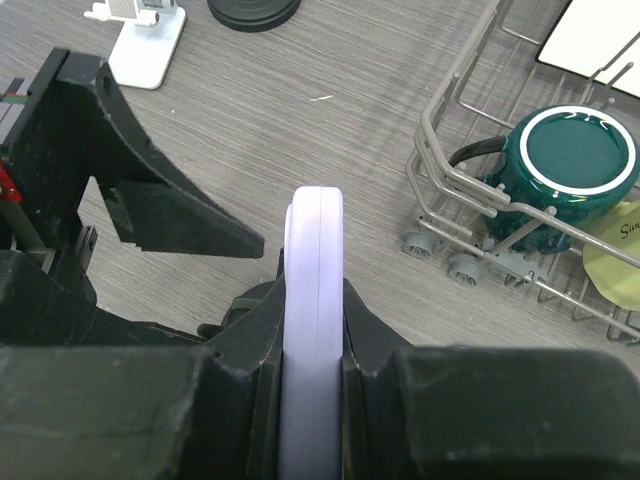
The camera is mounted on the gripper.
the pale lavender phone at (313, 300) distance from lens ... 9 cm
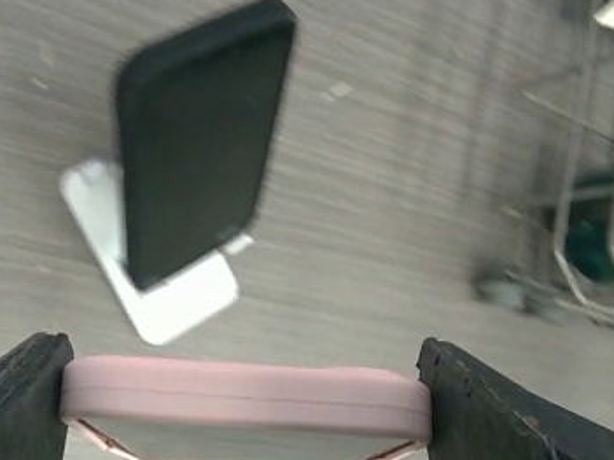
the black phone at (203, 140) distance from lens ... 27 cm
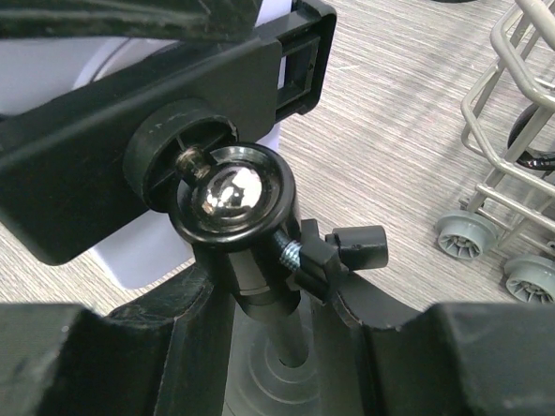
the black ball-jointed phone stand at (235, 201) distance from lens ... 8 cm
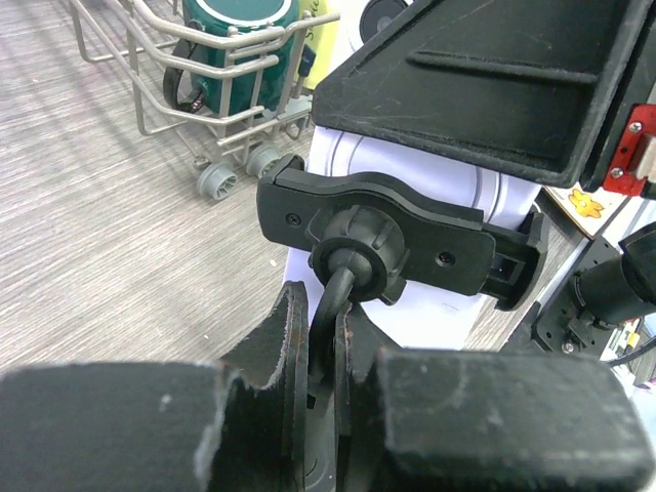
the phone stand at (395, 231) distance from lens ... 12 cm
